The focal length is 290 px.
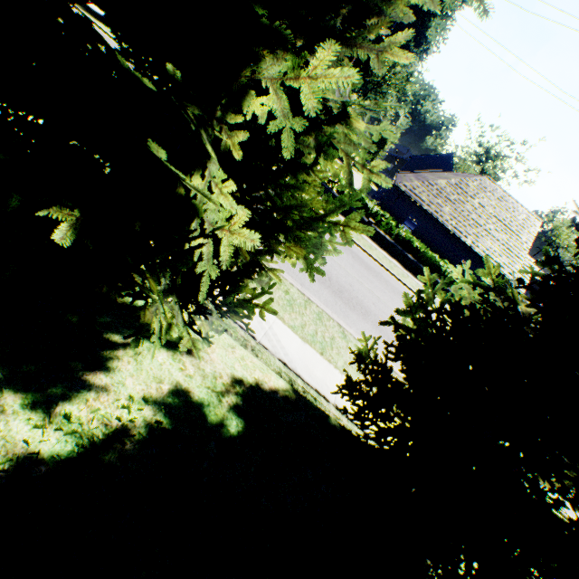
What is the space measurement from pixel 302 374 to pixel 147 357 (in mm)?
3686

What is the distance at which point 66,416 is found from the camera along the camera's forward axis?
2.91 meters

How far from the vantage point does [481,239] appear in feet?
69.3

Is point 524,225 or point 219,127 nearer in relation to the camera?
point 219,127

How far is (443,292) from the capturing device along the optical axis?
12.9ft

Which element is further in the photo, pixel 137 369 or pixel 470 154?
pixel 470 154

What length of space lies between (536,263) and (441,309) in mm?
1193

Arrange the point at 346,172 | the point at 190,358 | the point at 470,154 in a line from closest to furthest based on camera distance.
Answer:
the point at 346,172 → the point at 190,358 → the point at 470,154

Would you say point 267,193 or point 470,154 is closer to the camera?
point 267,193

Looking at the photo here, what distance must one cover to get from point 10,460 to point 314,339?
6.21 m

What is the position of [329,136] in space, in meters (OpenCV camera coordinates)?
(0.40, -1.51, 2.85)

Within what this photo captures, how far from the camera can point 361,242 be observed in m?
17.8

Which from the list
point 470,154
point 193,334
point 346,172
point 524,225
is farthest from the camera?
point 470,154

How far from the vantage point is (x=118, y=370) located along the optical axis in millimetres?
3592

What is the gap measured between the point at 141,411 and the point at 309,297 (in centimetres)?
653

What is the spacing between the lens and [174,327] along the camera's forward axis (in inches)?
105

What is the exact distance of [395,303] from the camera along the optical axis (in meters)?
14.0

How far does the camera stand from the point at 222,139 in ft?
8.64

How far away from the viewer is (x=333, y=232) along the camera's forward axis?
2.58 metres

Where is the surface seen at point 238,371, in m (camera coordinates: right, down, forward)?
(-0.81, 1.29, 4.57)

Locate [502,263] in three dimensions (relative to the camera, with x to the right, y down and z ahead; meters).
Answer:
(15.39, -1.86, 20.91)

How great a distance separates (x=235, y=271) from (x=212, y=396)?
180cm

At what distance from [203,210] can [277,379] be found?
342 centimetres
